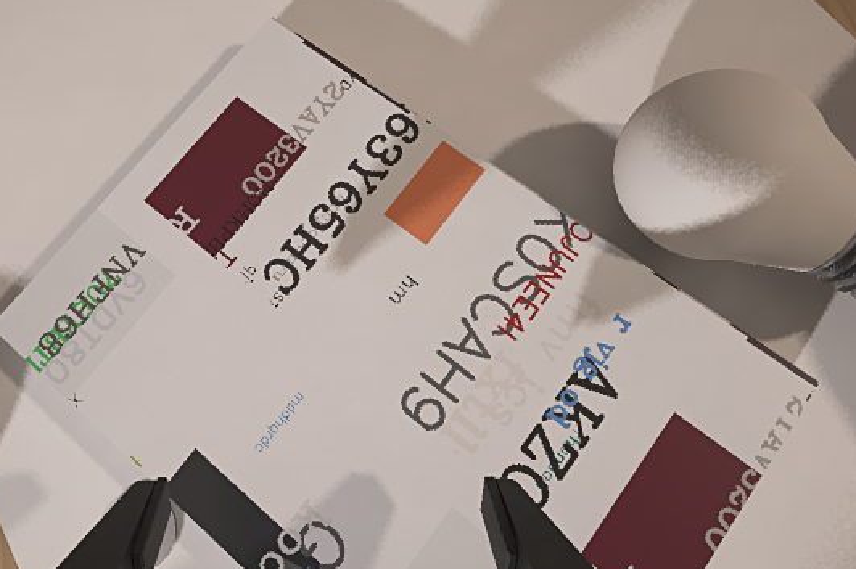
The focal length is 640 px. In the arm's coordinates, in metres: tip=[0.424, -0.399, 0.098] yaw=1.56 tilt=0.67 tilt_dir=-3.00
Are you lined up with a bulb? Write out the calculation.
Bulb: at (742, 177)
Where the gripper would land, going straight down: (341, 478)
Gap right in the picture: about 0.090 m
Gap up in the picture: about 0.065 m
Picture right, in the arm's axes = (cos(yaw), sin(yaw)) = (cos(1.56), sin(1.56)) = (0.011, 1.000)
Picture up, in the arm's axes = (-sin(yaw), cos(yaw)) = (-1.000, 0.011)
Move = gap right * picture right + gap up * picture up = 0.090 * (0.011, 1.000) + 0.065 * (-1.000, 0.011) = (-0.064, 0.091) m
Goal = tip + move = (0.424, -0.399) + (-0.064, 0.091) = (0.360, -0.308) m
Distance to move = sqrt((-0.064)^2 + 0.091^2) = 0.111 m
Lined up (within 0.02 m)? 0.111 >= 0.02, so no
